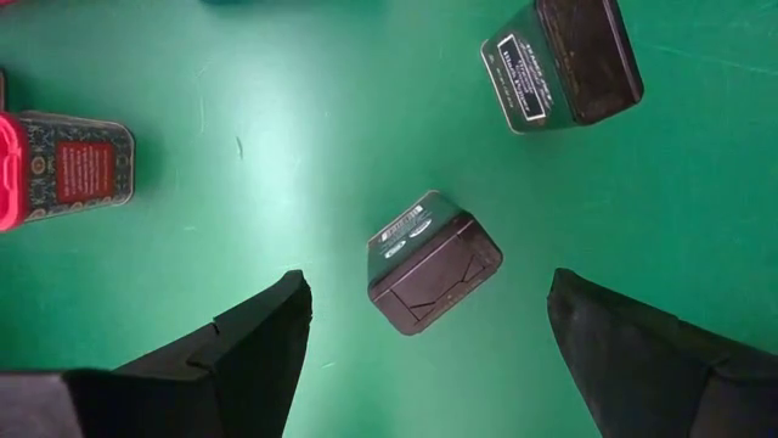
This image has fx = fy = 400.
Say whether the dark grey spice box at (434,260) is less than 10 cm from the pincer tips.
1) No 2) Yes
2

